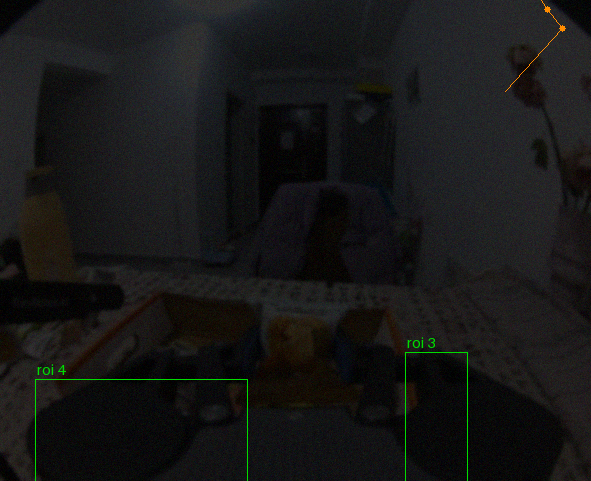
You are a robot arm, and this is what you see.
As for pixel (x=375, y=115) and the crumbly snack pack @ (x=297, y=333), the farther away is pixel (x=375, y=115).
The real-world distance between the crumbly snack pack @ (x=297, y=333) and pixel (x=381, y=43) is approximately 3.54m.
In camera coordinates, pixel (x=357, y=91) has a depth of 2.64m.
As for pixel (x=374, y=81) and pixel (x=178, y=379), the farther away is pixel (x=374, y=81).
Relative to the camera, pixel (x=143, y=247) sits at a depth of 2.84m.
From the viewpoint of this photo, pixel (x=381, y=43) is 2.28m away.
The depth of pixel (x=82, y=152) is 2.50m.
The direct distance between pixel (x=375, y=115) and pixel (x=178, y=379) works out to 3.11m.
